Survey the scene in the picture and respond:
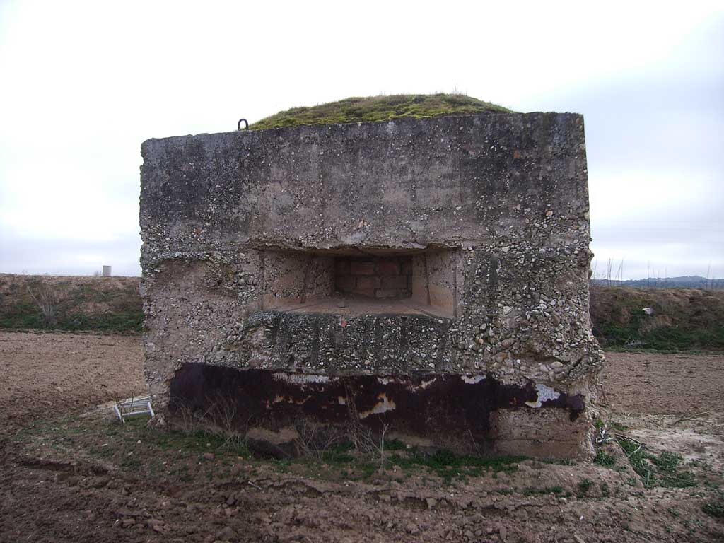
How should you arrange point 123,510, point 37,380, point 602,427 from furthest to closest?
1. point 37,380
2. point 602,427
3. point 123,510

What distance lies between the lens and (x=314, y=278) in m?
4.62

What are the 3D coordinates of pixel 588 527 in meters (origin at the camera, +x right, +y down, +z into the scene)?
(1.36, 1.53, 2.71)

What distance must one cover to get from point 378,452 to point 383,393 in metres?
0.45

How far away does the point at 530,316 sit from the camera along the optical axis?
346 cm

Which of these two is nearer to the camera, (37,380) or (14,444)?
(14,444)

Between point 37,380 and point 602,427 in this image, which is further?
point 37,380

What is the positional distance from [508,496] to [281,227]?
2644mm

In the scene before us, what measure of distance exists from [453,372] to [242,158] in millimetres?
2536

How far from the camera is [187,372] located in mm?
4102

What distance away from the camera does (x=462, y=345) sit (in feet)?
11.6

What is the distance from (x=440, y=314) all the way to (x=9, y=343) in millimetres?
11425

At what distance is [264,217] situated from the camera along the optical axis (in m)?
3.92

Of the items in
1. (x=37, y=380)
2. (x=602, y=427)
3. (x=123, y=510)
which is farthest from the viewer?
(x=37, y=380)

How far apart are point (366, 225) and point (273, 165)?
0.99m

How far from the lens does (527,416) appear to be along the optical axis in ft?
11.3

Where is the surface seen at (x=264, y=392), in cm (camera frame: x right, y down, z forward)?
(-83, 103, 385)

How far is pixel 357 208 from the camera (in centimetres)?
373

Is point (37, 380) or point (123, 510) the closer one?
point (123, 510)

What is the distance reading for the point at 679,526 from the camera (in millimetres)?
2719

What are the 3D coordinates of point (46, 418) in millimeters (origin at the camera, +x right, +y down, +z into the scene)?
(-3436, 1597, 4941)

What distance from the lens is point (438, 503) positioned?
2973mm

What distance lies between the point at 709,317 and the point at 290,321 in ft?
45.4
